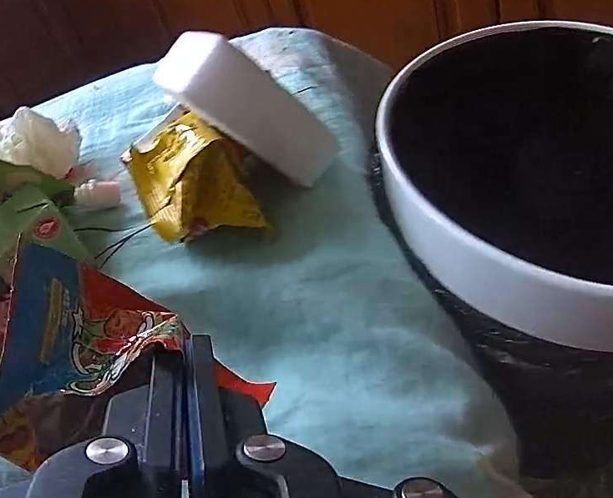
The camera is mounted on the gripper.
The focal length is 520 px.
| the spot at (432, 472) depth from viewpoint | 13.9 centimetres |
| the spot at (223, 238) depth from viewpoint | 22.6 centimetres |
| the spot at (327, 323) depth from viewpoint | 18.4 centimetres |
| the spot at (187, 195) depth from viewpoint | 20.8 centimetres |
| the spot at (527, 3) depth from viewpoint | 57.5 centimetres |
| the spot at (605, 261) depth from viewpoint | 26.8 centimetres |
